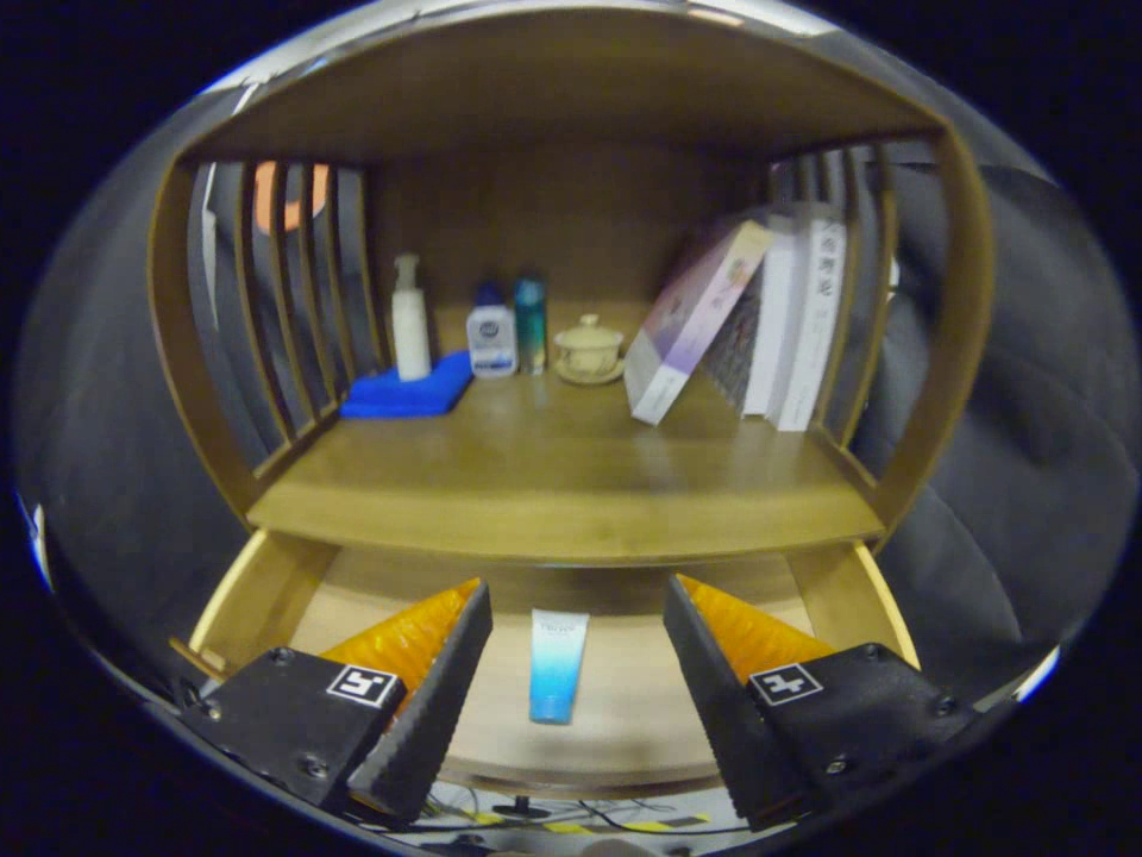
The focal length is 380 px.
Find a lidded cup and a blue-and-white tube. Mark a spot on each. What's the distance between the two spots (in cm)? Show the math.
Lidded cup: at (588, 350), depth ≈ 43.3 cm
Blue-and-white tube: at (558, 668), depth ≈ 23.1 cm
Difference in the image plane ≈ 30.9 cm
Depth difference = 43.3 - 23.1 = 20.2 cm
Straight-line distance = √(difference in the image plane² + depth difference²) = √(30.9² + 20.2²) = 36.9 cm
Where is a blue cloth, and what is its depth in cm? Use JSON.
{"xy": [407, 394], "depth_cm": 39.9}
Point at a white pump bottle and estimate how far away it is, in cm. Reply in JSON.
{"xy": [411, 318], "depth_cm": 44.6}
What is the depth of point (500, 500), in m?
0.272
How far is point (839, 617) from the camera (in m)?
0.218
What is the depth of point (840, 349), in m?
0.291
